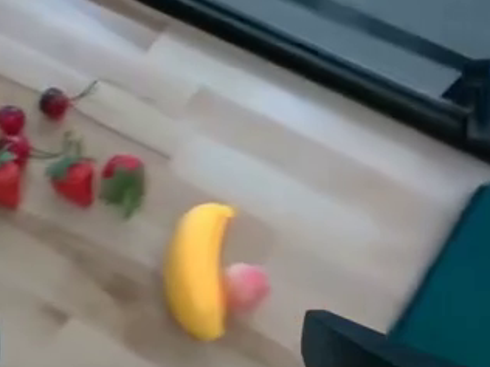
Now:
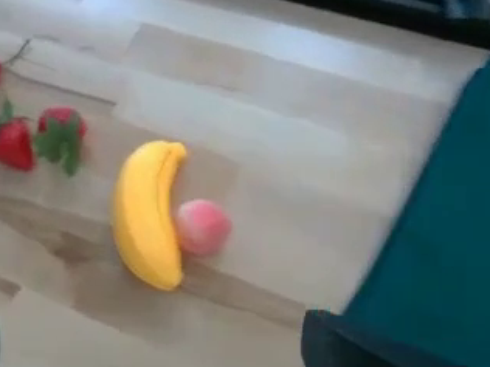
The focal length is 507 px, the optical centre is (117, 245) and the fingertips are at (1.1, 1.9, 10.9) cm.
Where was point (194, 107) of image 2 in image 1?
[242, 174]
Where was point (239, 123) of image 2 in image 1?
[281, 195]
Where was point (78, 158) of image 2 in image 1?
[136, 205]
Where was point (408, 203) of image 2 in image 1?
[419, 291]
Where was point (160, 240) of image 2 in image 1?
[210, 295]
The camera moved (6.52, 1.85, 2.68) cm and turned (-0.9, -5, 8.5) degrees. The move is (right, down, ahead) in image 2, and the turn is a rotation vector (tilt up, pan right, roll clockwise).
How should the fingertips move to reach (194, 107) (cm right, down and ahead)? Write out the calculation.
In image 1: (242, 174)
Lens distortion: small
Corrected for the turn = (242, 174) rotated by (0.9, 5, -8.5) degrees = (277, 142)
Shift in x = 277 - 194 = 83 px
Pixels from centre = 277 - 117 = 160 px
Depth = (focal length * move right - pixels from centre * move ahead) / shift = (507 * 6.52 - 160 * 2.68) / 83 = (3305.64 - 428.8) / 83 = 2876.84 / 83 = 34.7 cm
Right of the camera = (x - centre x) * depth / focal length = (194 - 117) * 34.7 / 507 = 5.3 cm
Down from the camera = (y - centre y) * depth / focal length = (107 - 245) * 34.7 / 507 = -9.4 cm
Offset = (right, down, depth) - fingertips = (5.3, -9.4, 34.7) - (1.1, 1.9, 10.9) = (4.2, -11.3, 23.8) cm
Would the fingertips close on that exact spot? no
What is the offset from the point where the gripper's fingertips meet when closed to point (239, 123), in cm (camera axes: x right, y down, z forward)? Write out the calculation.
In image 1: (281, 195)
Lens distortion: small
Corrected for the turn = (281, 195) rotated by (0.9, 5, -8.5) degrees = (321, 157)
Shift in x = 321 - 239 = 82 px
Pixels from centre = 321 - 117 = 204 px
Depth = (focal length * move right - pixels from centre * move ahead) / shift = (507 * 6.52 - 204 * 2.68) / 82 = (3305.64 - 546.72) / 82 = 2758.92 / 82 = 33.6 cm
Right of the camera = (x - centre x) * depth / focal length = (239 - 117) * 33.6 / 507 = 8.1 cm
Down from the camera = (y - centre y) * depth / focal length = (123 - 245) * 33.6 / 507 = -8.1 cm
Offset = (right, down, depth) - fingertips = (8.1, -8.1, 33.6) - (1.1, 1.9, 10.9) = (7.0, -10.0, 22.7) cm
Would the fingertips close on that exact spot? no
